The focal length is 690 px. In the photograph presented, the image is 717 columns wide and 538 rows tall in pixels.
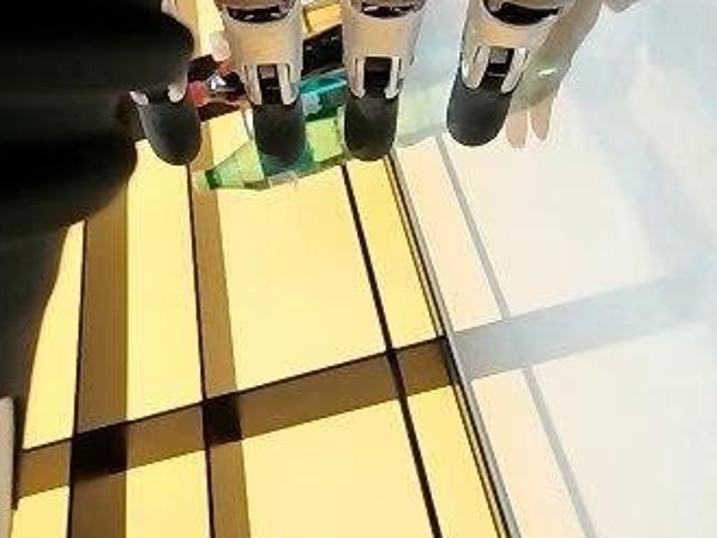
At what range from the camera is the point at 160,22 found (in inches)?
2.56

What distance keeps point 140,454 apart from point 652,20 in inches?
28.46

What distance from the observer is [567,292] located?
223mm

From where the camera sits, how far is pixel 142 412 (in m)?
0.771

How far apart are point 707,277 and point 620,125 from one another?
42 mm

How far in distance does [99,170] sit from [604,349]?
171 millimetres

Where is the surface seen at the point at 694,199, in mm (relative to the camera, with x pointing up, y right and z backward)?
(13, 63, -141)

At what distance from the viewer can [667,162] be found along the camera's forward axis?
0.482 feet

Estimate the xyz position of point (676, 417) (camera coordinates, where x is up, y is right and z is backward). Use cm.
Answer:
(-3.5, 7.4, -16.7)

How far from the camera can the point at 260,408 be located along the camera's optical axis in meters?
0.747

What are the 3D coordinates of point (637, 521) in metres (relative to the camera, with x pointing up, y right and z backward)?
(-0.076, 0.082, -0.208)

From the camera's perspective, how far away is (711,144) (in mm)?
132

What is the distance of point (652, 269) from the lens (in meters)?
0.164

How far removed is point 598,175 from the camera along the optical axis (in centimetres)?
18.0

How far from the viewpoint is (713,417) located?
0.148 m

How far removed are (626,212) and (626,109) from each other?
0.080 feet
